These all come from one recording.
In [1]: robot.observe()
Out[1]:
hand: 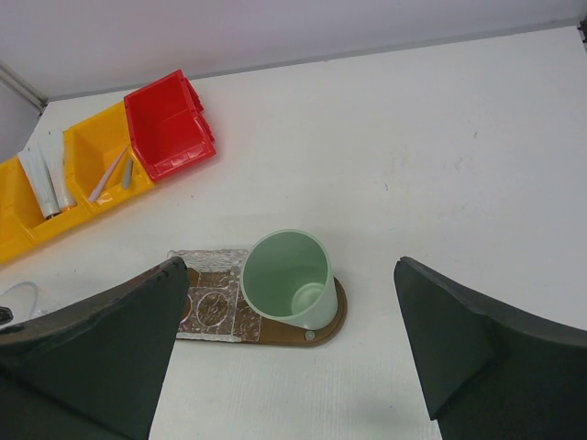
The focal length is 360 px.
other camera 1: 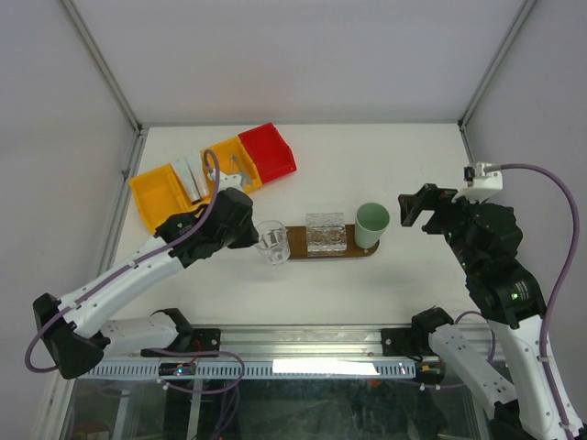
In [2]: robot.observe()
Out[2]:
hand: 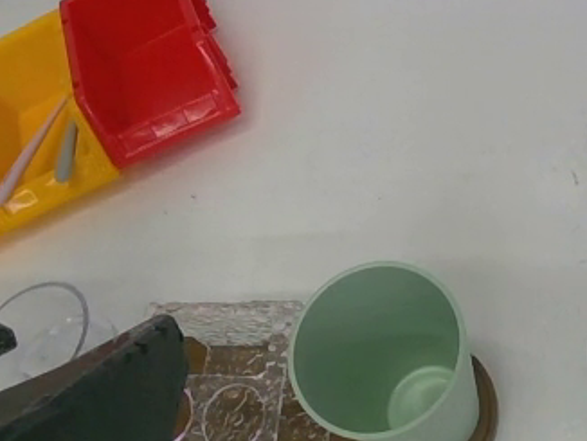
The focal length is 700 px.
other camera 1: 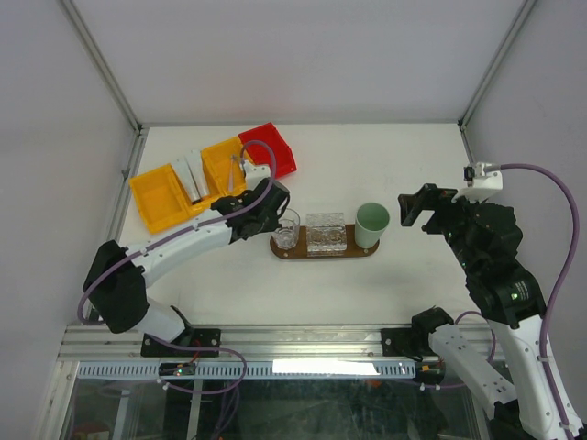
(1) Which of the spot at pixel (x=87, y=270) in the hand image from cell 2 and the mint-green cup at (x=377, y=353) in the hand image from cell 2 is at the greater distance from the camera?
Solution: spot at pixel (x=87, y=270) in the hand image from cell 2
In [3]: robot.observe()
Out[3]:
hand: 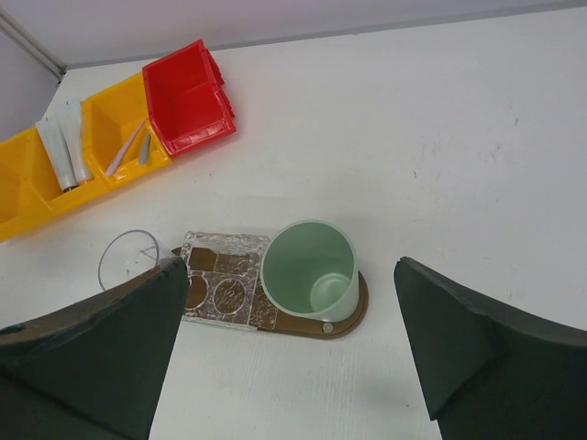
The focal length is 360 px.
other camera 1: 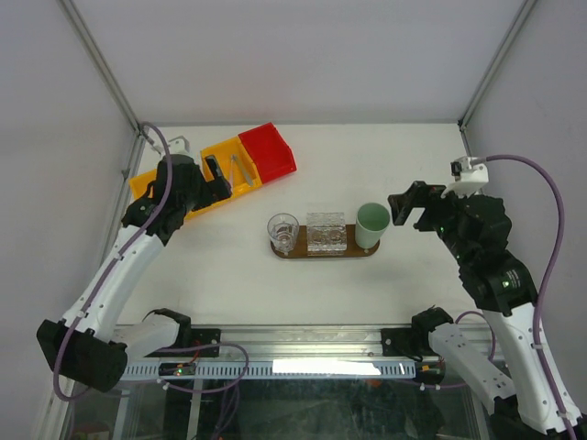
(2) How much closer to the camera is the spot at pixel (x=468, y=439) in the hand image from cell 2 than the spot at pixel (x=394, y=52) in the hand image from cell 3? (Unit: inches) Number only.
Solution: 6.9
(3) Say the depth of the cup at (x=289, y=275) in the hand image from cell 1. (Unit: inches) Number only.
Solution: 16.2
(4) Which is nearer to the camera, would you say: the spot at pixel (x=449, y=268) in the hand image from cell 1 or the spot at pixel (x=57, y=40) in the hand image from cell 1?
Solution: spot at pixel (x=449, y=268) in the hand image from cell 1
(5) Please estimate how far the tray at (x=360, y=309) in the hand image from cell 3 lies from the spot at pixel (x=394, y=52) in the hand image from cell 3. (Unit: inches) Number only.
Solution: 16.9
